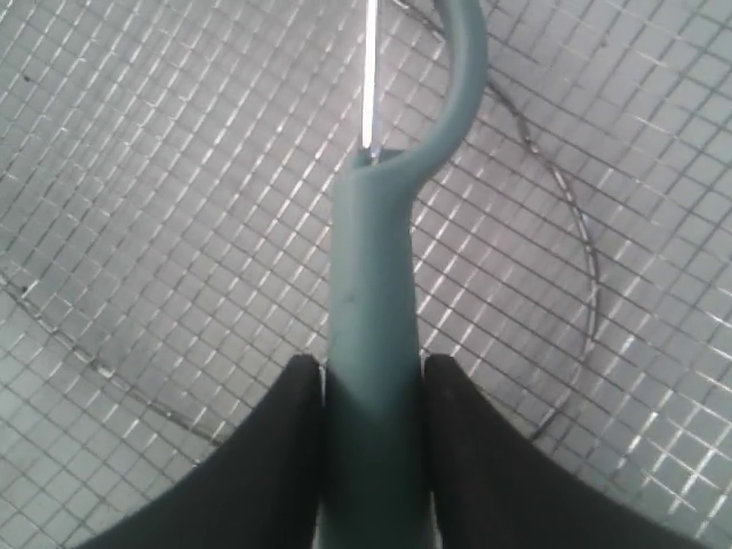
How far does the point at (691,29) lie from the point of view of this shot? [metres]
roughly 0.222 m
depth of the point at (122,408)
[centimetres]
roughly 26.9 cm
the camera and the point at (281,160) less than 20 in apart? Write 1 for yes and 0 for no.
1
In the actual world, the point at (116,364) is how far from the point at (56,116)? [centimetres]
roughly 12.1 cm
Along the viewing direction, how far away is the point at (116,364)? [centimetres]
roughly 27.1 cm
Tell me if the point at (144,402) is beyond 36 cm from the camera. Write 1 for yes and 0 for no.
0
